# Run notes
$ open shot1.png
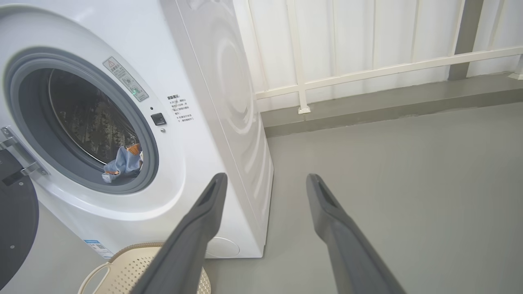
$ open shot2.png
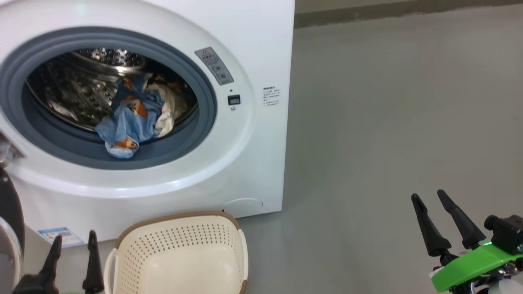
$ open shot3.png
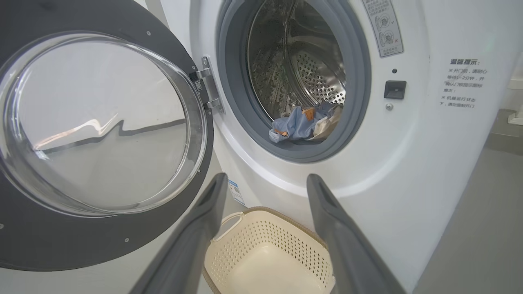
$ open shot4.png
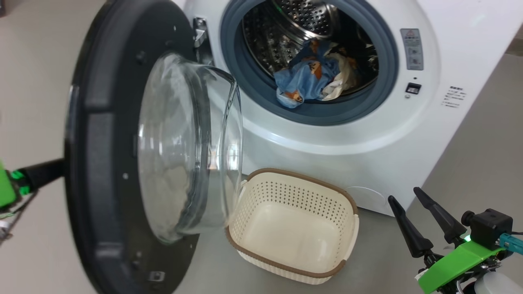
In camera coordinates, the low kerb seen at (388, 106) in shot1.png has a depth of 38.9 inches.
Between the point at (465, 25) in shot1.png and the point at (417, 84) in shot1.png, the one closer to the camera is the point at (465, 25) in shot1.png.
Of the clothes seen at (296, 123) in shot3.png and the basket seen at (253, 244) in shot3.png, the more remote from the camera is the basket.
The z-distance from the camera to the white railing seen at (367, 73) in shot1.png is 40.1 inches.
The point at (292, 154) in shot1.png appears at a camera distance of 37.3 inches.
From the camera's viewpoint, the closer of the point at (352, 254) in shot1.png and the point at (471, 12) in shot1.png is the point at (352, 254) in shot1.png.
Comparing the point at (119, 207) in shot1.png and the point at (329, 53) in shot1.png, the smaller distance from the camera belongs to the point at (119, 207) in shot1.png.
